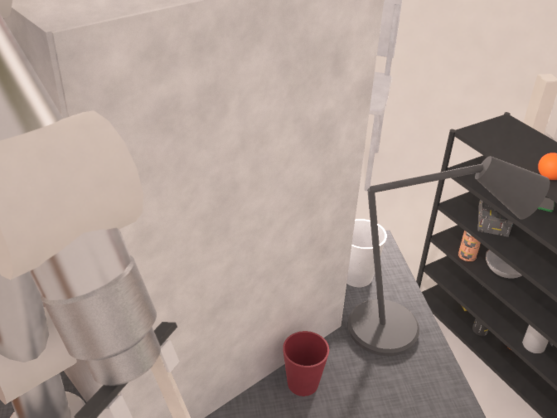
> What's the as-the-crow-flies distance from the cup located at x=304, y=354 to the spot at pixel x=118, y=174? Use m.
0.70 metres
> Depth to the cup located at x=304, y=354, please. Use m.
1.07 metres
> Which of the spot at pixel x=62, y=14 and the spot at pixel x=118, y=174 is the camera farther from?
the spot at pixel x=62, y=14
> How far away does the spot at pixel x=111, y=398 sit from the point where this was shot? Use m.
0.49 metres
> Am I right that the spot at pixel x=293, y=389 is closer to the camera than the spot at pixel x=215, y=311, or not? Yes or no?
no
> Distance of the spot at pixel x=215, y=264 from the lens? Use m.
0.84 metres
> The spot at pixel x=141, y=391 is how far from the camera? Use m.
0.87 metres
